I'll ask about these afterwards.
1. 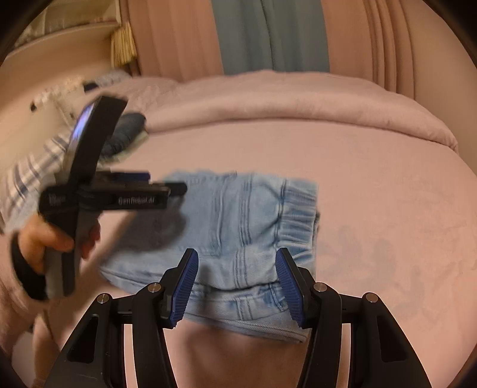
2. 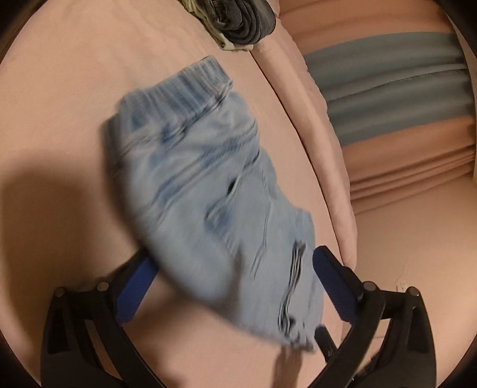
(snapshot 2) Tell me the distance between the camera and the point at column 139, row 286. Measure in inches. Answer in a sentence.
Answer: The point at column 139, row 286 is at a depth of 2.7 inches.
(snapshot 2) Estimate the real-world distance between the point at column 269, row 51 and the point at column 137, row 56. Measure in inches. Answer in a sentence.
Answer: The actual distance between the point at column 269, row 51 and the point at column 137, row 56 is close to 15.4 inches.
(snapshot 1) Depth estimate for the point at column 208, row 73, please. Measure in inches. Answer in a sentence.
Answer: Looking through the camera, the point at column 208, row 73 is about 44.6 inches away.
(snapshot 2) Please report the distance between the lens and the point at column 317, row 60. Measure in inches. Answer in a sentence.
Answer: The point at column 317, row 60 appears at a camera distance of 33.4 inches.
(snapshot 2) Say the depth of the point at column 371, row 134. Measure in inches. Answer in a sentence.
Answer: The camera depth at the point at column 371, row 134 is 40.5 inches.
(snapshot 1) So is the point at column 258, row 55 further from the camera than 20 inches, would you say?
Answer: Yep.
